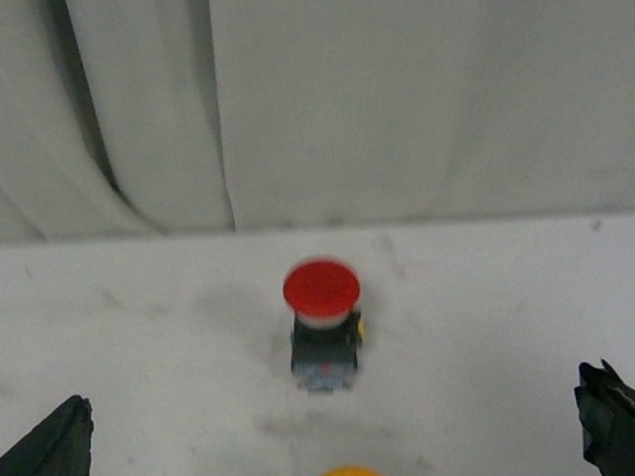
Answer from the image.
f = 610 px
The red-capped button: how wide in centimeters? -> about 3.7 cm
